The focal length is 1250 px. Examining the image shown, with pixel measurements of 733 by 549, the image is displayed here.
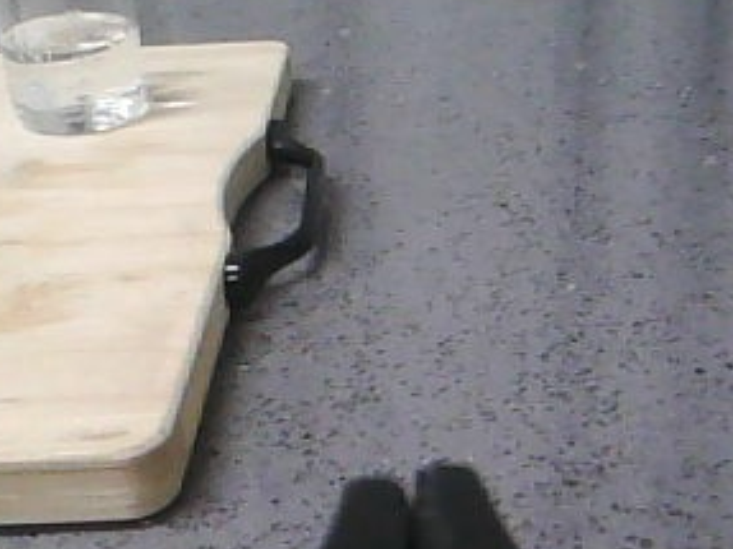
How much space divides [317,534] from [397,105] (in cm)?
25.0

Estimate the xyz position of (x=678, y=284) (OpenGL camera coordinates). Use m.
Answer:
(0.083, -0.003, -0.332)

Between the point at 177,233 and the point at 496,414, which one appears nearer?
the point at 496,414

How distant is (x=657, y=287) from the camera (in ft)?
1.087

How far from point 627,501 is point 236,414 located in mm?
92

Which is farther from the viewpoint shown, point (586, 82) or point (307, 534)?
point (586, 82)

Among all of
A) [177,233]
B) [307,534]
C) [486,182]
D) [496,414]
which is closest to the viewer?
[307,534]

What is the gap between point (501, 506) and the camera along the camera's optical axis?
10.02 inches

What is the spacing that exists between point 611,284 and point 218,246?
10.5 centimetres

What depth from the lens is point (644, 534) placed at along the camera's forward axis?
0.243 m

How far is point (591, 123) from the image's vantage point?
1.449 feet

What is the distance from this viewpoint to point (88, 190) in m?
0.370

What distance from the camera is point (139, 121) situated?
1.374 feet

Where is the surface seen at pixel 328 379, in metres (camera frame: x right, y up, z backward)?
(-0.009, -0.025, -0.301)

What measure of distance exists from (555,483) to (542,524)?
1.3 centimetres

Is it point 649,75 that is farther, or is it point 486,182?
point 649,75

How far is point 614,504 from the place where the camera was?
253 mm

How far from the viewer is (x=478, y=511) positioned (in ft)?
0.344

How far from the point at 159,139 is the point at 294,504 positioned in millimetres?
177

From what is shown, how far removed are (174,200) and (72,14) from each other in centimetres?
8.1

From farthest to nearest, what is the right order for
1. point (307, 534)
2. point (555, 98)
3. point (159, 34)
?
point (159, 34)
point (555, 98)
point (307, 534)

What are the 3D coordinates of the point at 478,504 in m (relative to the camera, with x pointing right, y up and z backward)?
(0.010, -0.019, -0.106)

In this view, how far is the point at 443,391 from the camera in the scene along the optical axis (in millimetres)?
293
